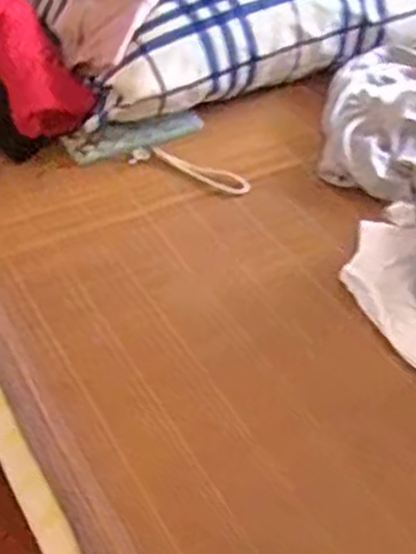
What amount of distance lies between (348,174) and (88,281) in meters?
0.311

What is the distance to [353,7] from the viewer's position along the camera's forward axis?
0.960 meters

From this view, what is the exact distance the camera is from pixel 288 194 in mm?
856

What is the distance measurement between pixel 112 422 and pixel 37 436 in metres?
0.061

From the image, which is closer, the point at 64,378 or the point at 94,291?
the point at 64,378

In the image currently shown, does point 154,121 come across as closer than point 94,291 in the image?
No

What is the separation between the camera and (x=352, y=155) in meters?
0.846

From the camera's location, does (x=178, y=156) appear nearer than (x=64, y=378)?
No

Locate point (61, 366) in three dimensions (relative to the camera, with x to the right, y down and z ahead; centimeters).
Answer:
(-12.6, 7.8, 66.1)

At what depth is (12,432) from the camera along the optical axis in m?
0.607

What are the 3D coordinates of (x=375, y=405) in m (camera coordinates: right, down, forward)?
(0.138, 0.107, 0.627)

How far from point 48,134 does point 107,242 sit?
0.604 ft

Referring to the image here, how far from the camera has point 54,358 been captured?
668 millimetres

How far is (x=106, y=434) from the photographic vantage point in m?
0.609

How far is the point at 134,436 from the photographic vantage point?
606mm

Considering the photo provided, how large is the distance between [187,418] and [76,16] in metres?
0.545

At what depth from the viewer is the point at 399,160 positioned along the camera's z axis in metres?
0.830

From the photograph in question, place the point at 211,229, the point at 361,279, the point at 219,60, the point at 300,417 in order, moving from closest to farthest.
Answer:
the point at 300,417, the point at 361,279, the point at 211,229, the point at 219,60

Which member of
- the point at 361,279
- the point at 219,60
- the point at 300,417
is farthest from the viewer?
the point at 219,60

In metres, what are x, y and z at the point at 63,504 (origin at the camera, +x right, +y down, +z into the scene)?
(-0.109, 0.172, 0.568)

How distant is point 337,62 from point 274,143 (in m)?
0.152

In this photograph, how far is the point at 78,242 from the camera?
794mm

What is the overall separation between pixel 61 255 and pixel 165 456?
26.8 cm
